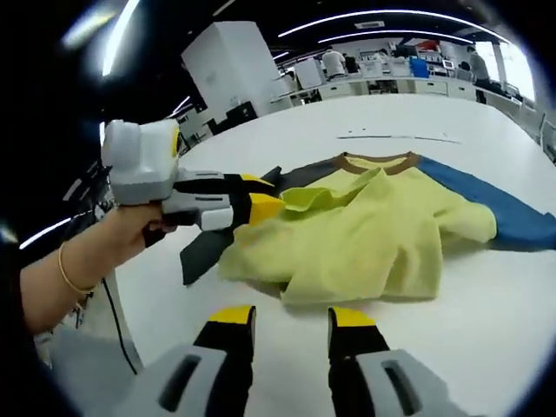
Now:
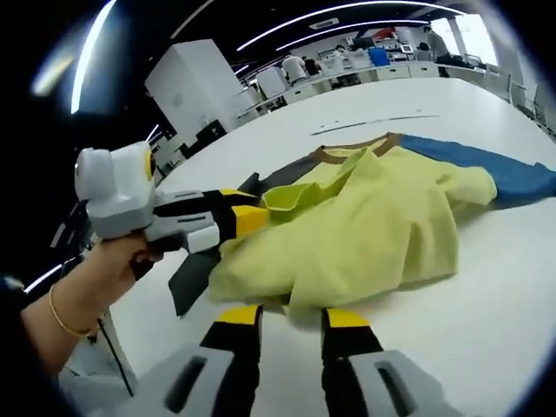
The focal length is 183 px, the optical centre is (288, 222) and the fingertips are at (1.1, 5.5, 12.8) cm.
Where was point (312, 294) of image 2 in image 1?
[306, 288]
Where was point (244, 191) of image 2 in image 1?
[264, 180]
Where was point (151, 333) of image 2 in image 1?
[155, 297]
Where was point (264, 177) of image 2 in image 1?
[286, 172]
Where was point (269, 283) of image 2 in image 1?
[272, 272]
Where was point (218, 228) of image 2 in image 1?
[233, 212]
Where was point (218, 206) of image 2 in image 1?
[236, 190]
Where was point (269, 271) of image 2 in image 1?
[274, 261]
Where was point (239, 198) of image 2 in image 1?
[258, 185]
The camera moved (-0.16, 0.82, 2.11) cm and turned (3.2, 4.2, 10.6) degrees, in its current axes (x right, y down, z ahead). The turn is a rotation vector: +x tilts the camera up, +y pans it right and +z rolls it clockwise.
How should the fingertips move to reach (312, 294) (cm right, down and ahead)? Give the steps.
In image 1: (306, 288)
Lens distortion: small
Without the rotation = (306, 288) rotated by (-3.2, -4.2, -10.6) degrees = (306, 296)
Shift in x = 306 - 312 = -6 px, too small to triangulate
Depth by eye ≈ 11.6 cm
Right of the camera ≈ 1.6 cm
Down from the camera ≈ 4.8 cm
From the fingertips = (right, down, depth) - fingertips = (1.6, 4.8, 11.6) - (1.1, 5.5, 12.8) = (0.5, -0.7, -1.2) cm
Between the fingers? yes
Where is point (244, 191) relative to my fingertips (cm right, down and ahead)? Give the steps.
In image 1: (264, 180)
Lens distortion: small
Without the rotation = (264, 180) rotated by (-3.2, -4.2, -10.6) degrees = (244, 196)
Shift in y = 196 - 191 = 5 px, too small to triangulate
Depth by eye ≈ 27.0 cm
Right of the camera ≈ -6.6 cm
Down from the camera ≈ -4.8 cm
From the fingertips = (right, down, depth) - fingertips = (-6.6, -4.8, 27.0) - (1.1, 5.5, 12.8) = (-7.7, -10.3, 14.2) cm
Between the fingers? no
